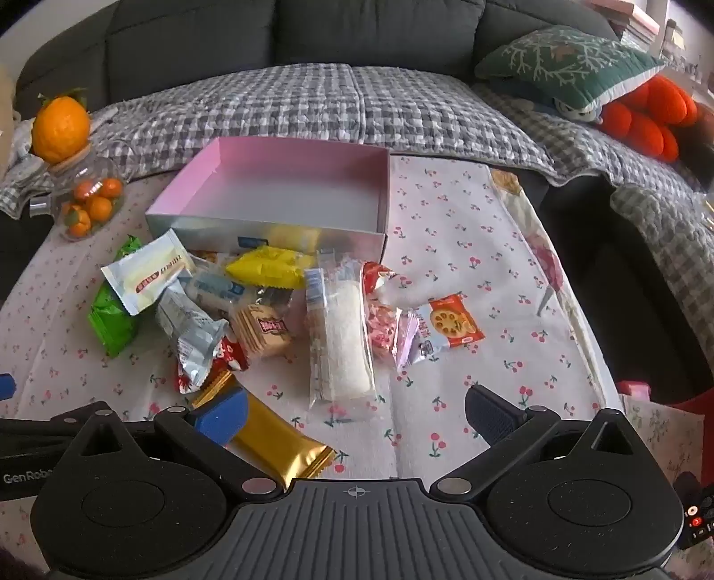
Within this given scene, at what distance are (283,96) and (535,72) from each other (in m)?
0.556

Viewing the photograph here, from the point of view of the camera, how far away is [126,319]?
0.249 meters

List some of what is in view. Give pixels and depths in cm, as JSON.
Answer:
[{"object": "round biscuit", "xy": [453, 324], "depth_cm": 27.3}, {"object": "long gold foil bar", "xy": [286, 440], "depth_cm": 20.9}, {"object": "white bar", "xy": [342, 339], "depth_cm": 23.1}]

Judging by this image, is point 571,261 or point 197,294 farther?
point 571,261

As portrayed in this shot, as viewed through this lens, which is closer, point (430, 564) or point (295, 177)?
point (430, 564)

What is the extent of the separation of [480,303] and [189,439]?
28.4 centimetres

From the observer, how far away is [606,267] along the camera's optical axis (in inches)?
19.89

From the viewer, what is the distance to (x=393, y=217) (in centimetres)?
38.7

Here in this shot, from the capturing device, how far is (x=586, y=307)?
0.516 meters

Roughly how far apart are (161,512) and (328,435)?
0.189 meters

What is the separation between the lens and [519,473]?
0.185 feet

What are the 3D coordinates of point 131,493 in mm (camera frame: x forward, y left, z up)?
(46, 44, -36)

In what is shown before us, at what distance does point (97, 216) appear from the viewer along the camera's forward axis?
0.372 m

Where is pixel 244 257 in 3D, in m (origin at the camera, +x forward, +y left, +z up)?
(0.253, 0.091, 0.041)

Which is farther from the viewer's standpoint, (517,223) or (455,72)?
(455,72)

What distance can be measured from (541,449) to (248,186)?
1.440 ft

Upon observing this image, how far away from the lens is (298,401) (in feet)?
0.785

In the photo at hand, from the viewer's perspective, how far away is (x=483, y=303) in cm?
30.4
